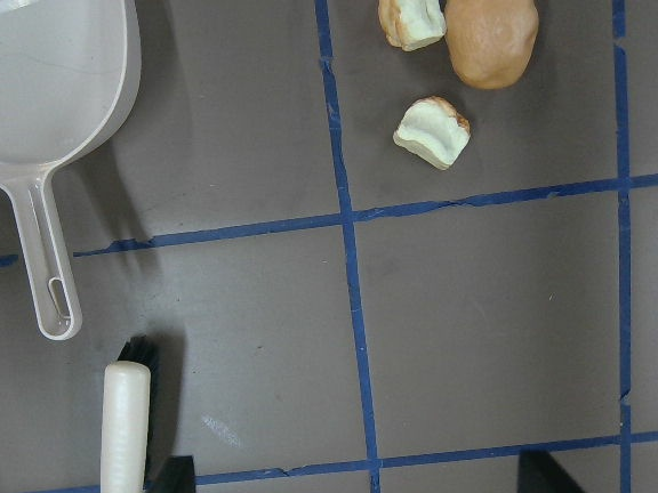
From the hand's current position, the brush handle near (126, 396) is to the left.
Looking down the gripper's axis, the fingertips are behind the brush handle near (126, 396) by 277 millimeters.
